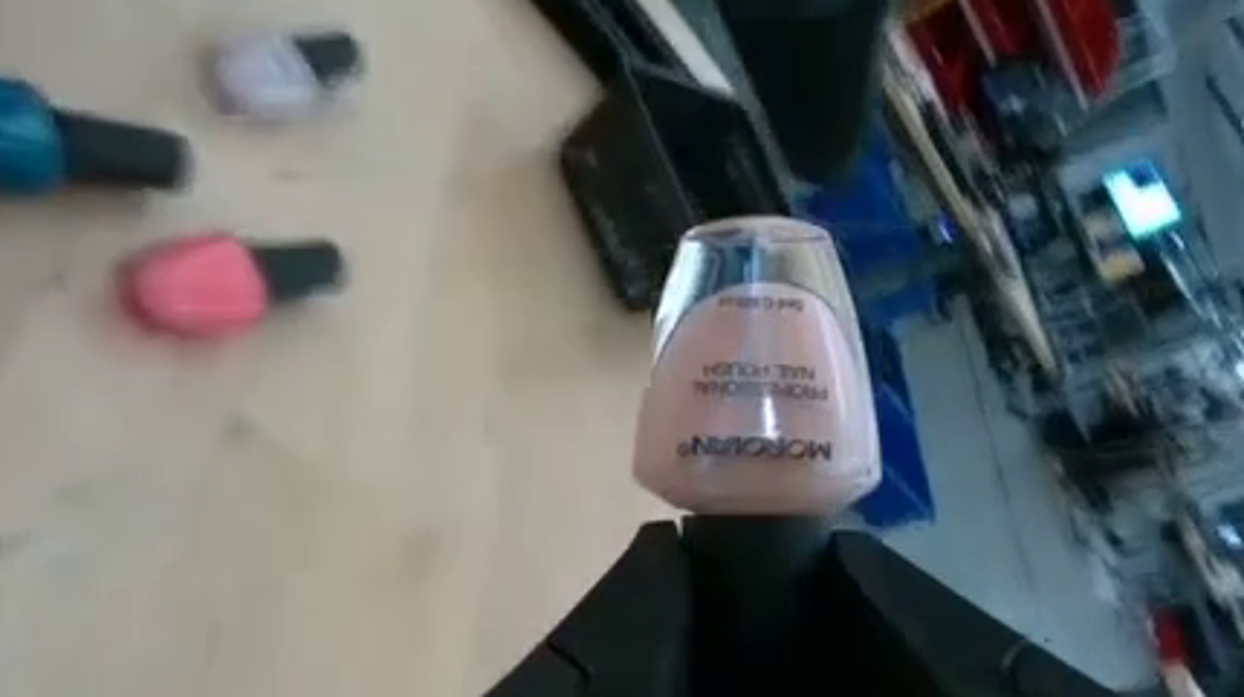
How wide is the pale pink bottle at pixel 759,400 where the fingers would close on it? Use millimeters. Tell me briefly.
=> The real-world width of the pale pink bottle at pixel 759,400 is close to 23 millimetres.
